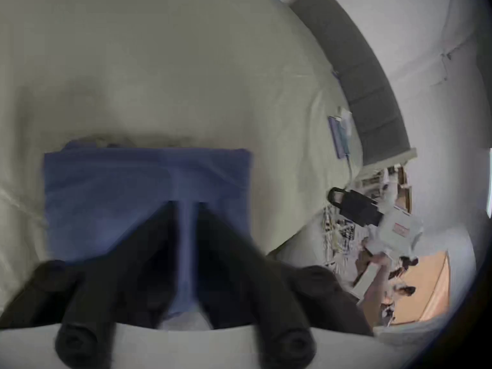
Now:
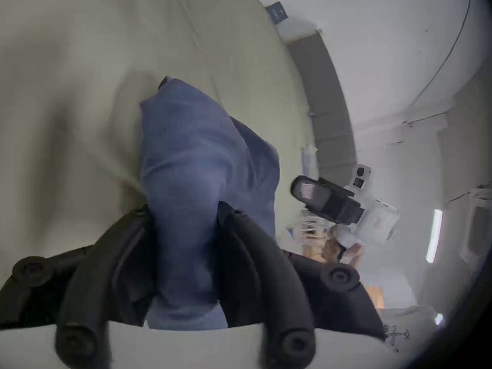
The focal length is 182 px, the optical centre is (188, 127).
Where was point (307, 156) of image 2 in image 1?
[341, 124]
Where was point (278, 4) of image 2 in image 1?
out of view
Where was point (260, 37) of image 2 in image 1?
[229, 8]
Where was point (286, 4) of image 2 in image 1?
out of view
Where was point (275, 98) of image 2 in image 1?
[263, 72]
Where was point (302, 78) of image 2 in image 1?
[315, 36]
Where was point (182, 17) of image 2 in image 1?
[64, 48]
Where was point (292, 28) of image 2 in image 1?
out of view
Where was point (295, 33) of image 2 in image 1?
out of view
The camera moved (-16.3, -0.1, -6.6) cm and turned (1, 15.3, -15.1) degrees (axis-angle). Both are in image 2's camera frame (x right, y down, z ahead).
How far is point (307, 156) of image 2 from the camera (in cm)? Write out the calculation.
Same point in image 1: (341, 124)
Lens distortion: too large to triangulate
Depth ≈ 83.6 cm
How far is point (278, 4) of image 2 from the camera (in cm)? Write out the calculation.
Same point in image 1: out of view, so can't triangulate
Depth ≈ 94.9 cm
